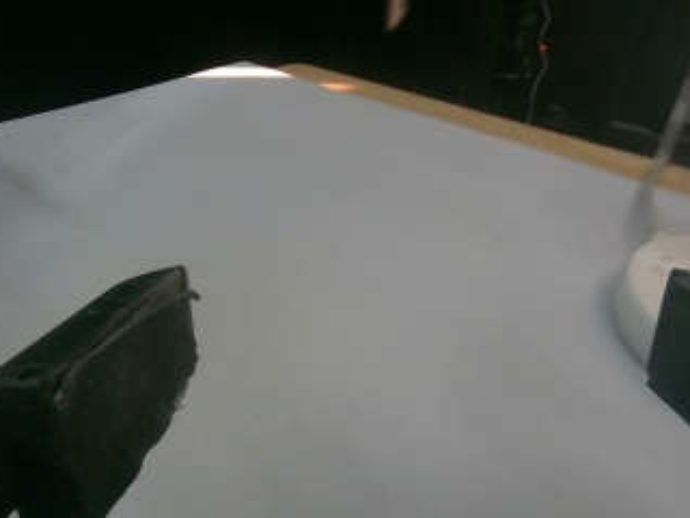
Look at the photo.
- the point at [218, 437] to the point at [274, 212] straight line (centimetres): 18.4
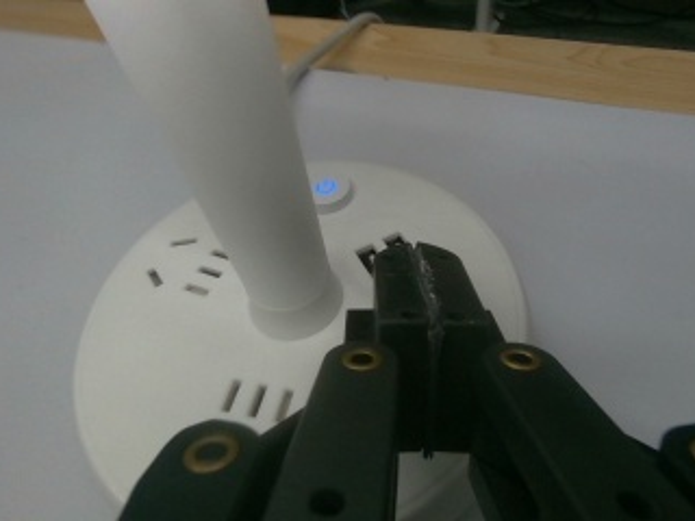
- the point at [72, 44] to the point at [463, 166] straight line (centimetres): 28.0
